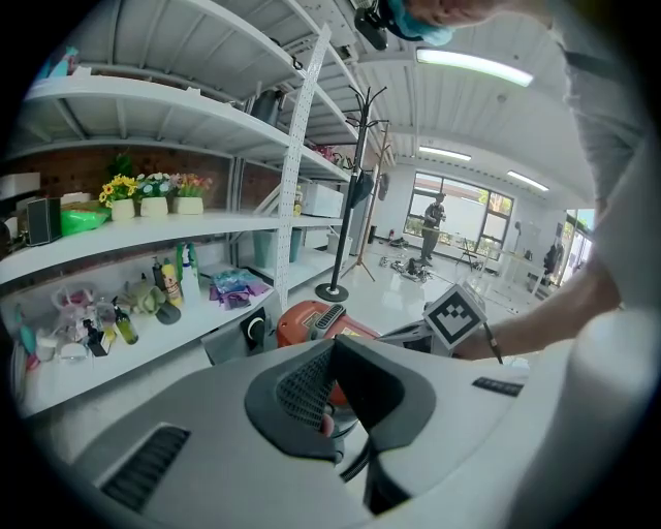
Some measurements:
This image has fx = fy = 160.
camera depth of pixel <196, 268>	28.2 inches.
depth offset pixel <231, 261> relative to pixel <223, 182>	7.7 inches.
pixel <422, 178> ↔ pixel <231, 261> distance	217.2 inches.
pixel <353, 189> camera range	41.9 inches.
